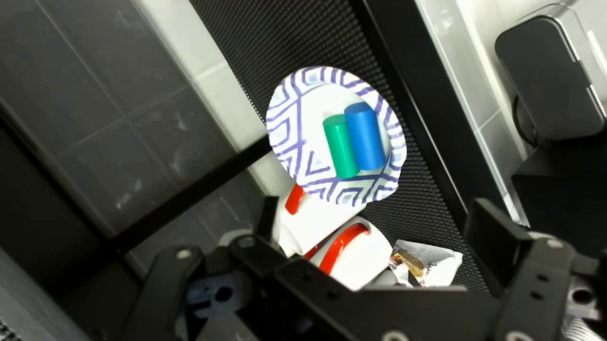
Of the wrapper near 431,262 and the green cylinder near 340,147, the one with the larger depth is the wrapper.
From the viewpoint of this photo, the spot at 447,145 is 30.3 cm away.
Between the blue cylinder near 364,138 and the spot at 169,174, the one lying at greater depth is the spot at 169,174.
